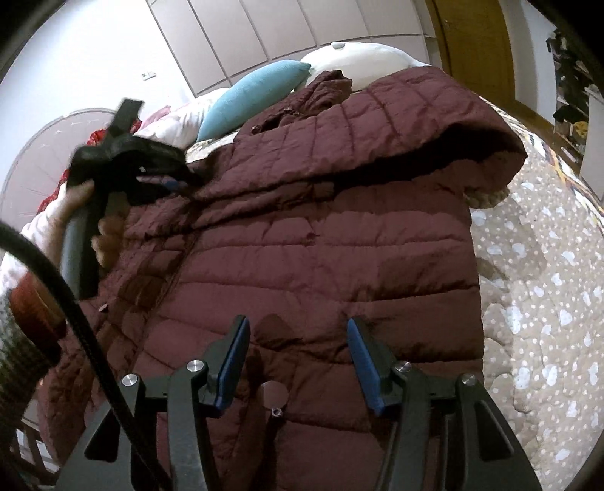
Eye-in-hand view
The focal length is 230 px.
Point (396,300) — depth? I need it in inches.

4.2

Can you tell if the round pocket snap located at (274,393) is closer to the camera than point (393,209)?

Yep.

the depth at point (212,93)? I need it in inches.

36.8

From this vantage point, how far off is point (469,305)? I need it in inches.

3.5

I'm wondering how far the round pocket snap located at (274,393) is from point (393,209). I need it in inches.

5.3

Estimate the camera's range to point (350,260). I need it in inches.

5.3

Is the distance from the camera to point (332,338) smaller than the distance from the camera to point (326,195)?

Yep.

